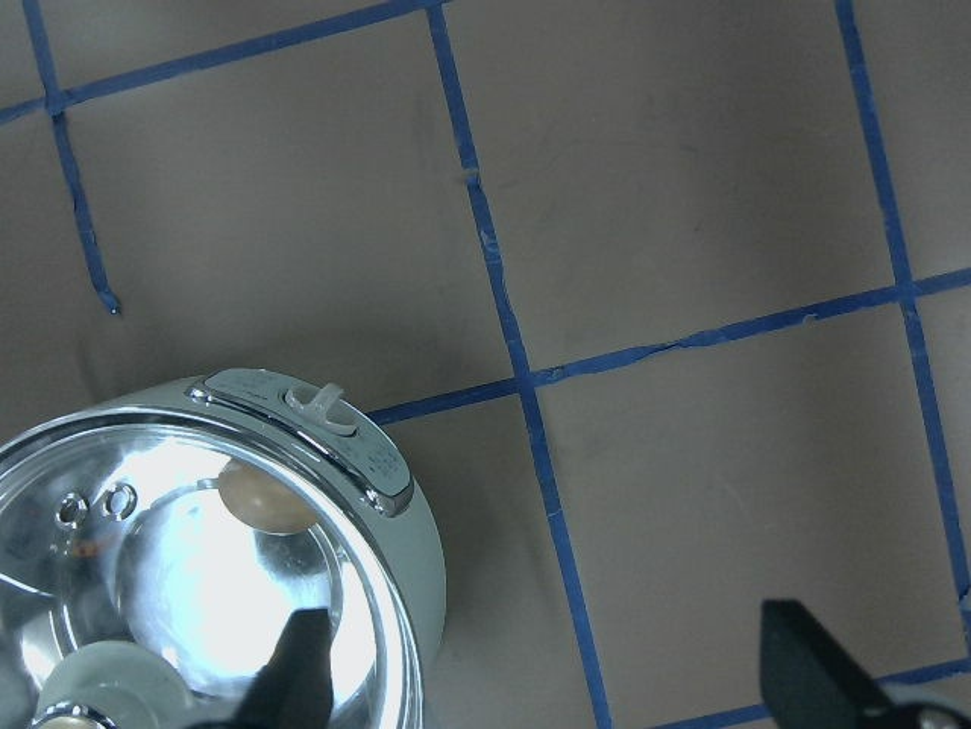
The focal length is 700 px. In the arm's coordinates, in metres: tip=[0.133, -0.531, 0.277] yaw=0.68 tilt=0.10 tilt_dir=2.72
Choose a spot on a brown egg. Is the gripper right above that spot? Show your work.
Brown egg: at (254, 497)
Going straight down, the gripper lands at: (530, 455)
Offset right in the image ≈ -0.145 m
Offset up in the image ≈ -0.009 m
Image right, in the arm's axes = (cos(yaw), sin(yaw)) = (cos(0.68), sin(0.68)) = (0.778, 0.629)
Image up, in the arm's axes = (-sin(yaw), cos(yaw)) = (-0.629, 0.778)
Move = offset right × image right + offset up × image up = -0.145 × (0.778, 0.629) + (-0.009) × (-0.629, 0.778) = (-0.107, -0.098) m
New position = tip + move = (0.133, -0.531) + (-0.107, -0.098) = (0.026, -0.629) m
Distance to move = √((-0.107)² + (-0.098)²) = 0.145 m
Lined up (within 0.02 m)? 0.145 ≥ 0.02, so no
